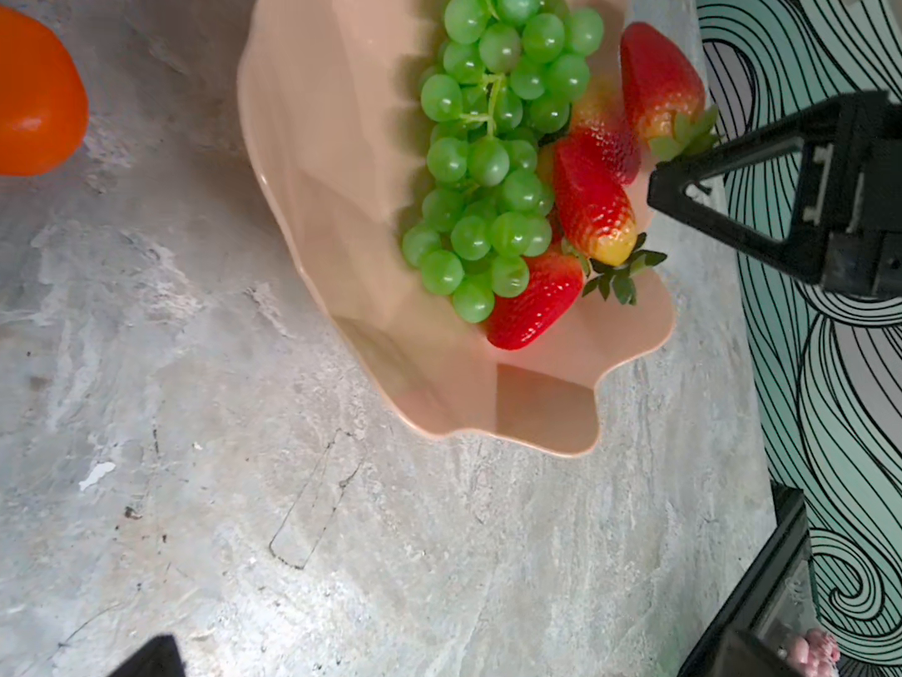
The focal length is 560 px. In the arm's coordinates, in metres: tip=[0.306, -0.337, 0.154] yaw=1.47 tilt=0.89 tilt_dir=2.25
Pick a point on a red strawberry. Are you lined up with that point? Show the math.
Red strawberry: pixel (523, 316)
Where the gripper would land if it went straight down: (192, 523)
Error right in the picture ≈ 0.127 m
Error up in the picture ≈ 0.077 m
Picture right, in the arm's axes = (cos(yaw), sin(yaw)) = (cos(1.47), sin(1.47)) = (0.101, 0.995)
Picture up, in the arm's axes = (-sin(yaw), cos(yaw)) = (-0.995, 0.101)
Move = error right × picture right + error up × picture up = 0.127 × (0.101, 0.995) + 0.077 × (-0.995, 0.101) = (-0.064, 0.134) m
Goal = tip + move = (0.306, -0.337) + (-0.064, 0.134) = (0.242, -0.203) m
Length of the move = √((-0.064)² + 0.134²) = 0.148 m
Lined up (within 0.02 m)? 0.148 ≥ 0.02, so no
